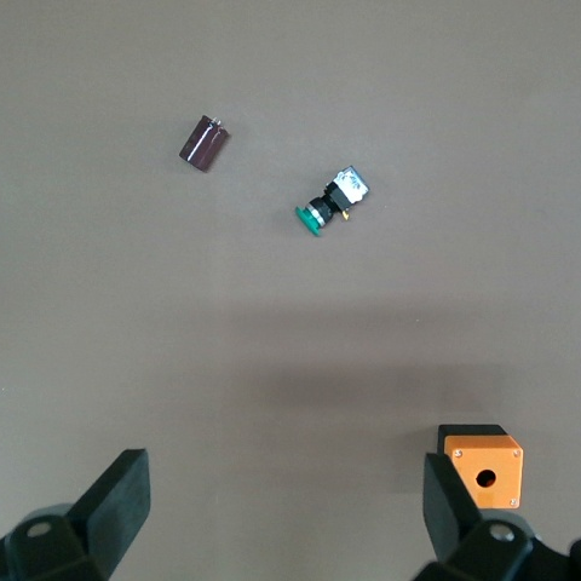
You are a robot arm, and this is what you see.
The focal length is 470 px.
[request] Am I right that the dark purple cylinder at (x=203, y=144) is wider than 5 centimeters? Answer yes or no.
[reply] no
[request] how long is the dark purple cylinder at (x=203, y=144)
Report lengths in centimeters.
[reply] 5.4 centimeters
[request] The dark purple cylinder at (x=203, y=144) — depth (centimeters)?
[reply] 49.6 centimeters
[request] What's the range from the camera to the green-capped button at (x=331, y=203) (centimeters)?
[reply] 50.3 centimeters
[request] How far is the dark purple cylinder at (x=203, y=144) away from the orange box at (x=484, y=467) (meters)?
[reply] 0.461 meters
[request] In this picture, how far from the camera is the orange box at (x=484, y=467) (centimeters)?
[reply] 50.8 centimeters
